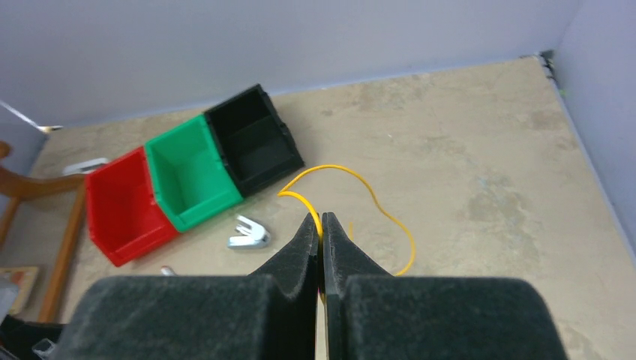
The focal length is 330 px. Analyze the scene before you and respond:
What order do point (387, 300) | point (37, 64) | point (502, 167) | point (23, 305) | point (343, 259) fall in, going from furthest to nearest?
point (37, 64) → point (23, 305) → point (502, 167) → point (343, 259) → point (387, 300)

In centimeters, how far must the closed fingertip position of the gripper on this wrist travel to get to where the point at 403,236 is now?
37.1

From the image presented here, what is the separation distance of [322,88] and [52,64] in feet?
1.77

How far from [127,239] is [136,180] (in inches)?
4.65

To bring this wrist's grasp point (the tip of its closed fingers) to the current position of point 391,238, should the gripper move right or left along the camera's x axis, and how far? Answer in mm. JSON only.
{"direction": "right", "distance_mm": 105}

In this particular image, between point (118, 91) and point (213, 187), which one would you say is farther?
point (118, 91)

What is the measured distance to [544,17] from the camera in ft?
1.81

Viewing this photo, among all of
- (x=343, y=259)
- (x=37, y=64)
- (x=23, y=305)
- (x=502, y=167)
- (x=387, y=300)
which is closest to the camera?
(x=387, y=300)

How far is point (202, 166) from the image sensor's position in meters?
0.64

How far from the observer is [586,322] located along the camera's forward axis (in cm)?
39.5

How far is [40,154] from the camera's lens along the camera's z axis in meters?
0.77

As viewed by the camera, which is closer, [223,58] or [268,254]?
[268,254]

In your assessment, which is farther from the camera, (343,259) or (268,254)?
(268,254)

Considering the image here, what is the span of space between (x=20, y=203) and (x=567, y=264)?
39.94 inches

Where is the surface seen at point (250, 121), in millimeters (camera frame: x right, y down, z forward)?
(-148, -127, 650)

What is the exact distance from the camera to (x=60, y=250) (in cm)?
58.9

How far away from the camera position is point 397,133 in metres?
0.59

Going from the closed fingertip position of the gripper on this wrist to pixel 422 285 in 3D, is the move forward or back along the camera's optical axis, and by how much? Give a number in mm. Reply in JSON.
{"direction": "back", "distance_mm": 116}

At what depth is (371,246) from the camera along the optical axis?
49.8 centimetres

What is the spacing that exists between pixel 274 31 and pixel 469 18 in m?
0.34

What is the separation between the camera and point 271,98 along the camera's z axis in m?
0.70

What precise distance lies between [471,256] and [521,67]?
382mm

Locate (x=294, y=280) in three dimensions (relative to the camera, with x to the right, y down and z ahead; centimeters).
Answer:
(-0.7, 2.2, 7.5)

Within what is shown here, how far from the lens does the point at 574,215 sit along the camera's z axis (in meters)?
0.46

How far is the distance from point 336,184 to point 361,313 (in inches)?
20.88

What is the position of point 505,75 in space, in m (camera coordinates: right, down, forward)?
(0.335, -0.203, 0.596)

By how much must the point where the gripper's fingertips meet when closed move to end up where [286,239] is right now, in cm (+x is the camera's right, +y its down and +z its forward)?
(-5.9, 7.3, 38.2)
